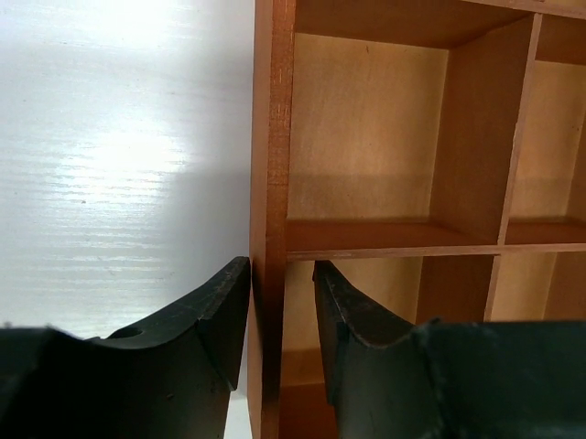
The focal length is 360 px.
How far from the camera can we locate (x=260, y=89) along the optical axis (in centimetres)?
11.7

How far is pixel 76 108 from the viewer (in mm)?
130

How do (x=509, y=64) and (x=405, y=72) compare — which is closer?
(x=509, y=64)

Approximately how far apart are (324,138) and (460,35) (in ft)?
0.216

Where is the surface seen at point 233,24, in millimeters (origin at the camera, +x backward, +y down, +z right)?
(-137, -77, -24)

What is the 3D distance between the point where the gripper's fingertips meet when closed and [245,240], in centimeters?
1.9

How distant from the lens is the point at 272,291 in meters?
0.110

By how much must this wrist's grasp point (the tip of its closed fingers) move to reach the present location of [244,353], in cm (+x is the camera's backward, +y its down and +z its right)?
(-1.5, 4.3, -1.8)

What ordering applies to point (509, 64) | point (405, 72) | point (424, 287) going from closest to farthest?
point (509, 64) < point (405, 72) < point (424, 287)

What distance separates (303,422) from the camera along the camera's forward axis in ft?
0.494

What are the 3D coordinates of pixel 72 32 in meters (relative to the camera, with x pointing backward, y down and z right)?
(-0.125, -0.068, -0.079)

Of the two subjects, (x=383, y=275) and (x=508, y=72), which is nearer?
(x=508, y=72)

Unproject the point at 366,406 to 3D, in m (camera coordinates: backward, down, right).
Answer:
(-0.063, 0.032, 0.013)

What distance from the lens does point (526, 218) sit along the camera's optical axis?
180 millimetres

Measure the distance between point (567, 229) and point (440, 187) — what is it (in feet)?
0.214

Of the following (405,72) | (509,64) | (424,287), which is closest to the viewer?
(509,64)

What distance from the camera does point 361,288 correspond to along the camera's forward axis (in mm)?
171

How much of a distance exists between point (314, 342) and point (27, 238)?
12.9cm

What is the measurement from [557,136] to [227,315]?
0.577 feet

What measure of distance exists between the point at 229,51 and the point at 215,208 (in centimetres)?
6.2

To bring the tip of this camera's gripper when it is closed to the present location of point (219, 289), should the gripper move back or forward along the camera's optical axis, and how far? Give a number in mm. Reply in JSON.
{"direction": "back", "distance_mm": 44}

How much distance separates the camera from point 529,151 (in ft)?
0.562

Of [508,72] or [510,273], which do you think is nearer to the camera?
[508,72]

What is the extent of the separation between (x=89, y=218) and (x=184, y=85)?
6.4cm

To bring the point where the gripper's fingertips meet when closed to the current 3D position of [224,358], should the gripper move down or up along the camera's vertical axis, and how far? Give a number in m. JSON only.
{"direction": "down", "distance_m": 0.023}

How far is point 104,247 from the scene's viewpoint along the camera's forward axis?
0.142 meters

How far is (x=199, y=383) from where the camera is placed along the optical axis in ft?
0.257
